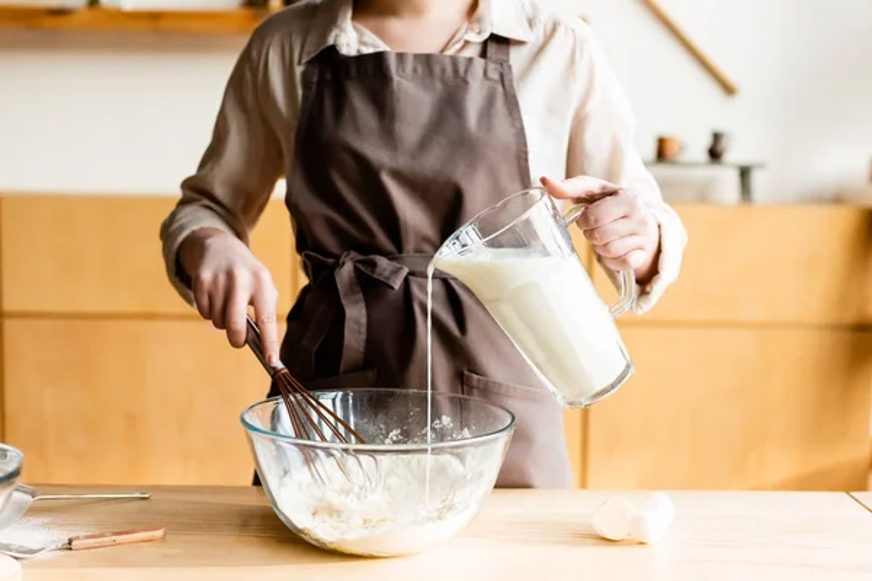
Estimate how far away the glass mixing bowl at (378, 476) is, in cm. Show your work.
Endpoints: (240, 423), (515, 423)
Real size ≈ 22.9 cm
Size in the image = 515 - 240 = 275 px
Focal length ≈ 1000 px
Depth = focal length · real size / size in the image = 1000 · 22.9 / 275 = 83.3 cm
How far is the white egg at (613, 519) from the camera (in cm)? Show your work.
Endpoints: (614, 497), (614, 540)
Real size ≈ 3.8 cm
Size in the image = 540 - 497 = 43 px
Depth = focal length · real size / size in the image = 1000 · 3.8 / 43 = 88.4 cm
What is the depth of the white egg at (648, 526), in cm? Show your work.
Endpoints: (629, 522), (671, 522)
Real size ≈ 3.6 cm
Size in the image = 671 - 629 = 42 px
Depth = focal length · real size / size in the image = 1000 · 3.6 / 42 = 85.7 cm
